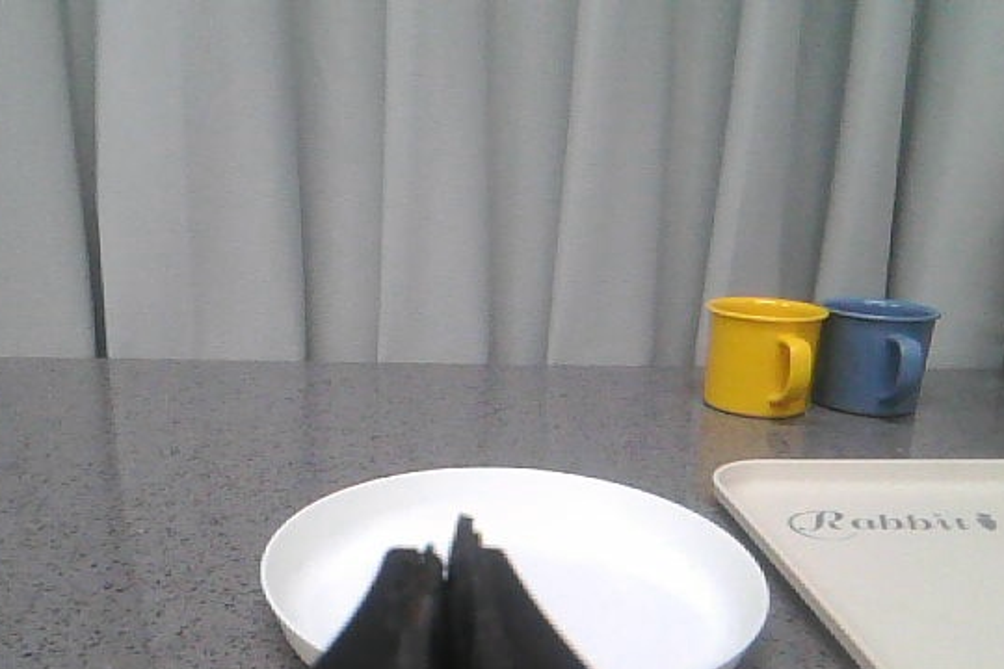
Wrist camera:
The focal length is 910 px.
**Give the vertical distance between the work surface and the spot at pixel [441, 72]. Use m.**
0.217

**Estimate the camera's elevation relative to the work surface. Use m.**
0.172

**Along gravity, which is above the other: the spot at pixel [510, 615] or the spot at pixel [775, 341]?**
spot at pixel [510, 615]

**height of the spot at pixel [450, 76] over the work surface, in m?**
0.214

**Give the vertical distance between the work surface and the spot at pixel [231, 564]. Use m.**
0.000

